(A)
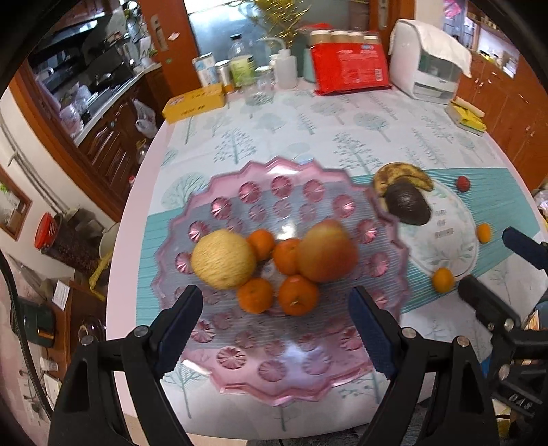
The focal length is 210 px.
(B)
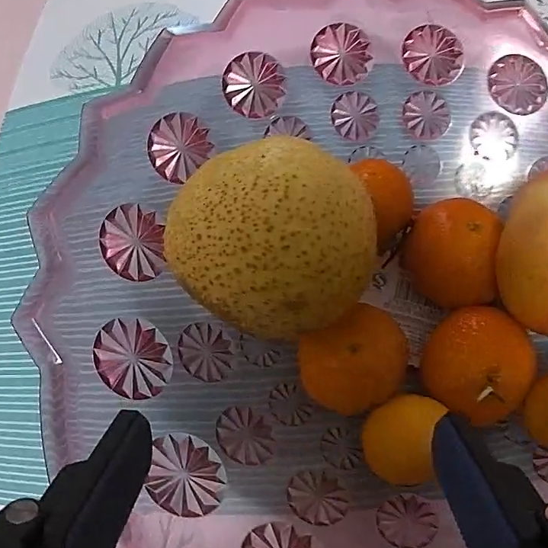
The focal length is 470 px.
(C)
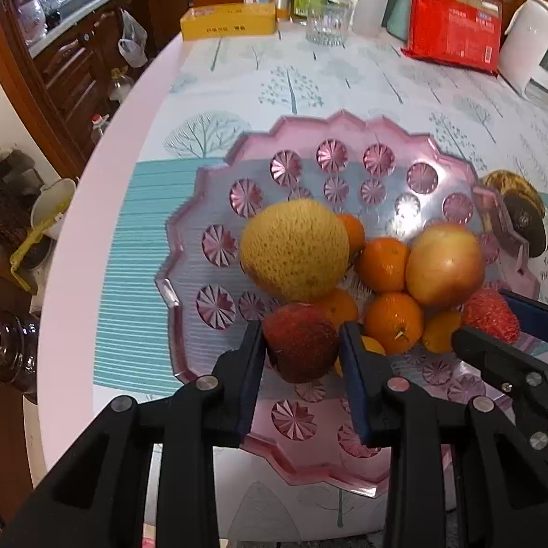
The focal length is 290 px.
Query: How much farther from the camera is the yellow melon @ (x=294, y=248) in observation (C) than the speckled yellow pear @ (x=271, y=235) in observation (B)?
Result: 3.0 cm
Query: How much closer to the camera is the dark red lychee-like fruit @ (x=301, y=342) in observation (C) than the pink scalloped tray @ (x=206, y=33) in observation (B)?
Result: 6.6 cm
